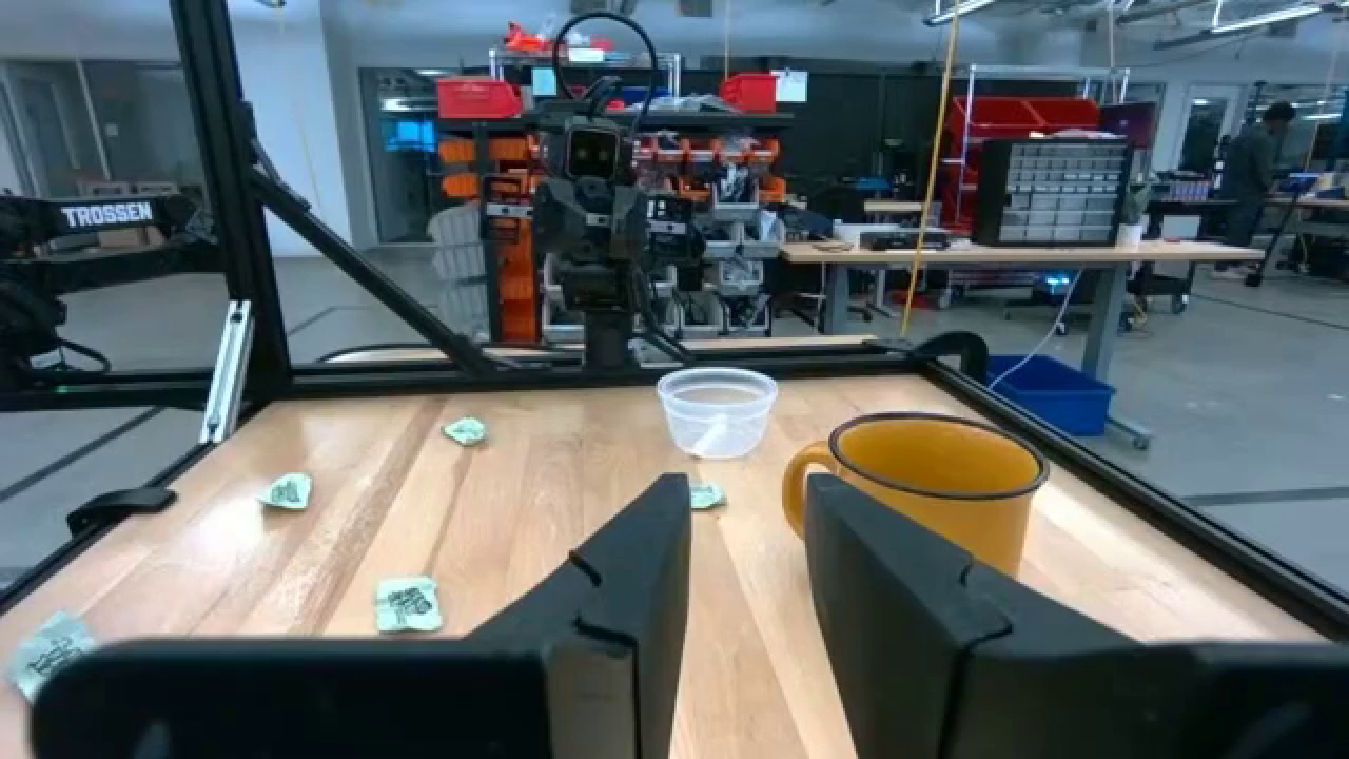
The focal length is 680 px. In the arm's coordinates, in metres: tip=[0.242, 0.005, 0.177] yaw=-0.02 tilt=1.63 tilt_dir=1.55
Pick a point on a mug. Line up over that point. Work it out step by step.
Mug: at (943, 466)
Going straight down, the gripper lands: below the image
Offset right in the image ≈ 0.146 m
Offset up in the image ≈ 0.279 m
Image right, in the arm's axes = (cos(yaw), sin(yaw)) = (cos(-0.02), sin(-0.02)) = (1.000, -0.020)
Image up, in the arm's axes = (-sin(yaw), cos(yaw)) = (0.020, 1.000)
Move = offset right * image right + offset up * image up = 0.146 * (1.000, -0.020) + 0.279 * (0.020, 1.000) = (0.152, 0.276) m
Target = tip + move = (0.242, 0.005) + (0.152, 0.276) = (0.394, 0.281) m
Distance to move = sqrt(0.152^2 + 0.276^2) = 0.315 m
Already lined up (within 0.02 m)? 0.315 >= 0.02, so no
